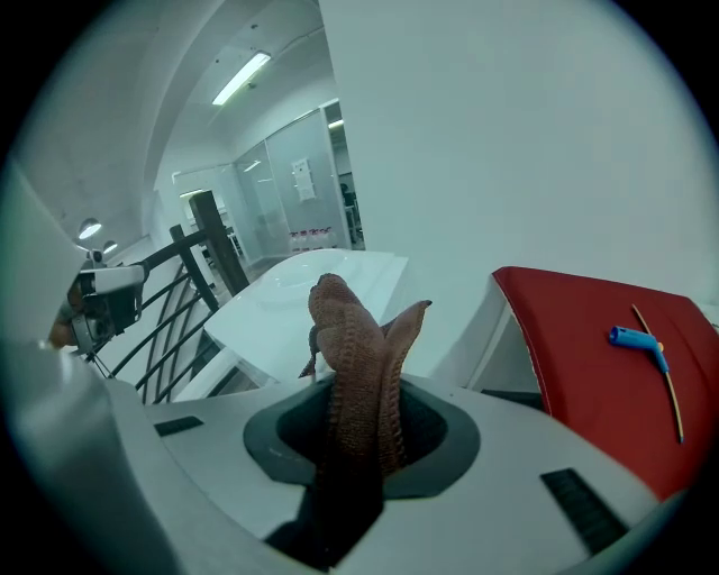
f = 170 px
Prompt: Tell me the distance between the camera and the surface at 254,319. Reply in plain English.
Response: Looking through the camera, the surface at 254,319 is about 18.1 cm away.

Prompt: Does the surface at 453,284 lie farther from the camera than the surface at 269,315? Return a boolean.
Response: true

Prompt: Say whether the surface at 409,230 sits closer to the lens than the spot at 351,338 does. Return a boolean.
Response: false

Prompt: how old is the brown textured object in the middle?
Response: can't tell from a photo

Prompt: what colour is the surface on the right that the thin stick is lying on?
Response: dark red

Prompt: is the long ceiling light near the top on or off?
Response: The long ceiling light is on.

